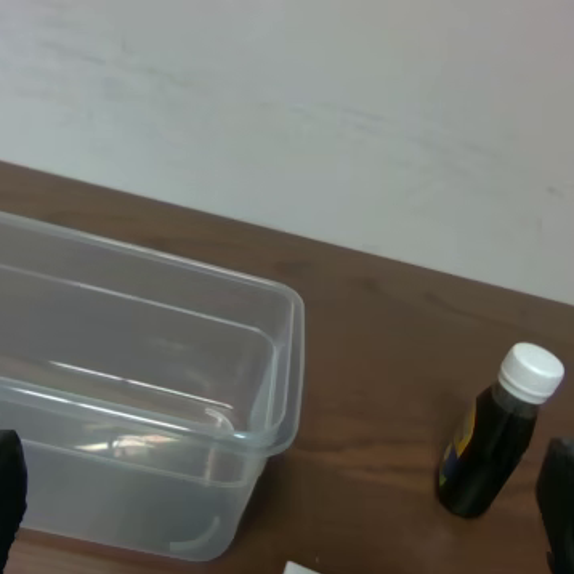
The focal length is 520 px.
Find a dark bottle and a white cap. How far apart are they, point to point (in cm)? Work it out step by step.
Dark bottle: at (489, 441), depth ≈ 29.5 cm
White cap: at (533, 367), depth ≈ 27.8 cm
Difference in the image plane ≈ 4.8 cm
Depth difference = 29.5 − 27.8 = 1.7 cm
Straight-line distance = √(difference in the image plane² + depth difference²) = √(4.8² + 1.7²) = 5.1 cm
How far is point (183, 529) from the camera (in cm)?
23.6
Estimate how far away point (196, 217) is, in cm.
59.8
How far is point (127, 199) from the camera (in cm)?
58.9
